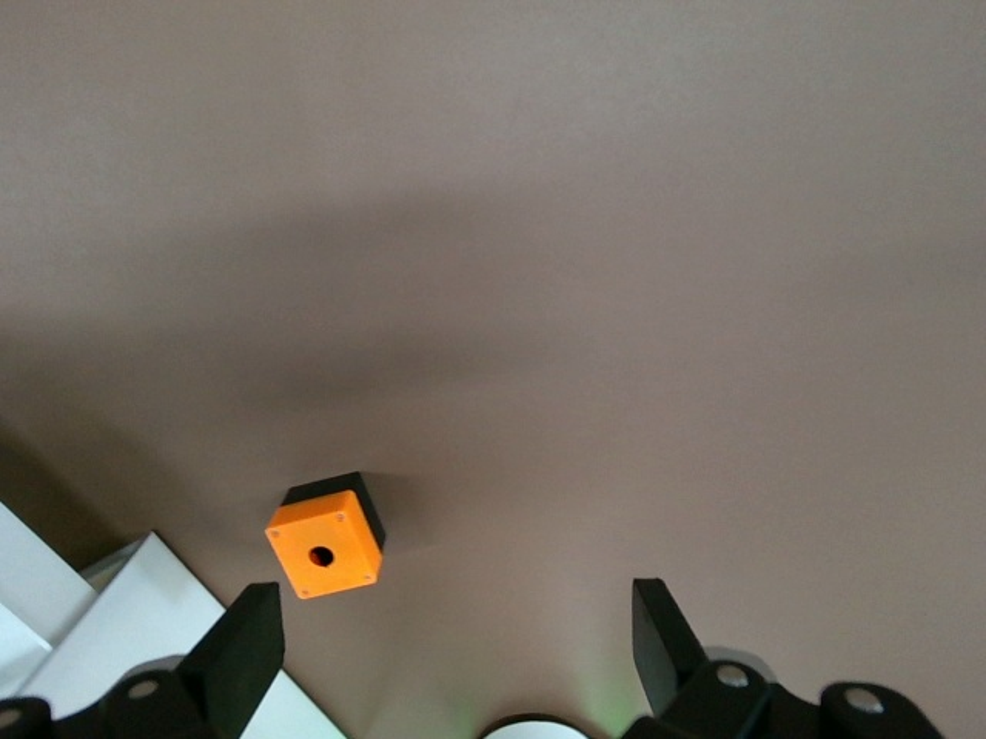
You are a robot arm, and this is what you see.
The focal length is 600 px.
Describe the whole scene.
A small orange and black box with a round hole in its face sits on a plain brownish-grey surface. White angular objects are at the lower left, and part of a white rounded object shows at the bottom edge. Two black gripper fingers reach in from the bottom left and bottom right.

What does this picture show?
It shows a robot gripper's view of a mostly empty brownish surface with an orange and black box and some white objects near the bottom.

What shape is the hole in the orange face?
Round

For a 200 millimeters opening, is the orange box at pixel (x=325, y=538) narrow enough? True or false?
true

